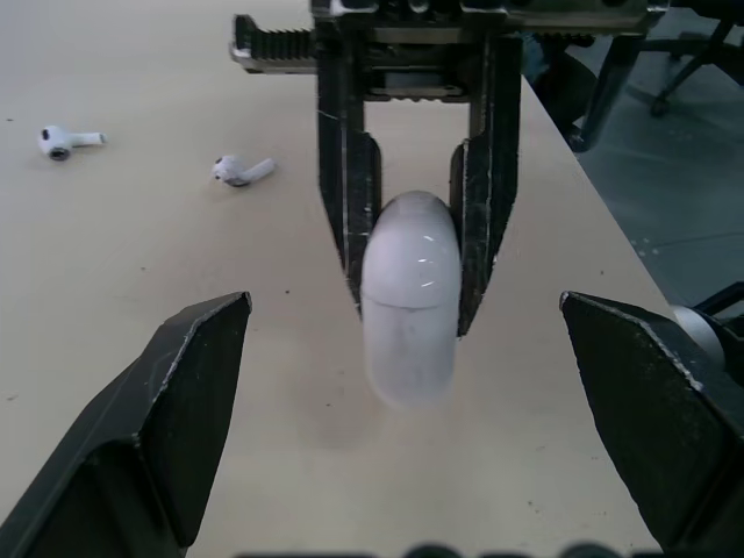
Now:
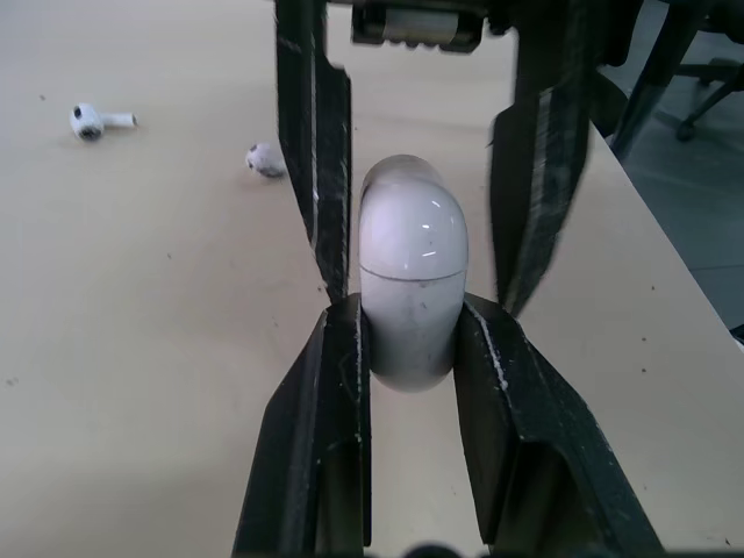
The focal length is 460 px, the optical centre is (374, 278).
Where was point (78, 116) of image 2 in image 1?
[46, 138]
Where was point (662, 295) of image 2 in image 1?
[608, 280]
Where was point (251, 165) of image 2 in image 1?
[218, 177]
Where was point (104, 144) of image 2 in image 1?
[72, 162]
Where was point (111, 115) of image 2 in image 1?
[78, 135]
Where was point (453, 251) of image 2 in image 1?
moved
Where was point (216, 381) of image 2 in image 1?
hidden
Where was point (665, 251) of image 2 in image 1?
[613, 238]
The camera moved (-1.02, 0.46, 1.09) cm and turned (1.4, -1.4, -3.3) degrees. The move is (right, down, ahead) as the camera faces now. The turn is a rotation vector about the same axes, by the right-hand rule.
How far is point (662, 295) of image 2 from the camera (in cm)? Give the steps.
Same point in image 1: (608, 280)
Lens distortion: small
Without the rotation = (608, 280) rotated by (-1.4, 1.4, 3.3) degrees = (622, 305)
Disparity in x = 622 - 662 = -40 px
Pixels from centre = 622 - 374 = 248 px
Depth = (focal length · move right - pixels from centre · move ahead) / disparity = (460 · (-1.02) - 248 · 1.09) / (-40) = (-469.2 - 270.32) / (-40) = -739.52 / (-40) = 18.5 cm
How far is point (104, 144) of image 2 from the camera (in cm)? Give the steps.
Same point in image 1: (72, 162)
Lens distortion: small
Without the rotation = (72, 162) rotated by (-1.4, 1.4, 3.3) degrees = (96, 159)
Disparity in y = 159 - 144 = 15 px
Pixels from centre = 159 - 278 = -119 px
Depth = (focal length · move down - pixels from centre · move ahead) / disparity = (460 · 0.46 - (-119) · 1.09) / 15 = (211.6 - (-129.71)) / 15 = 341.31 / 15 = 22.8 cm
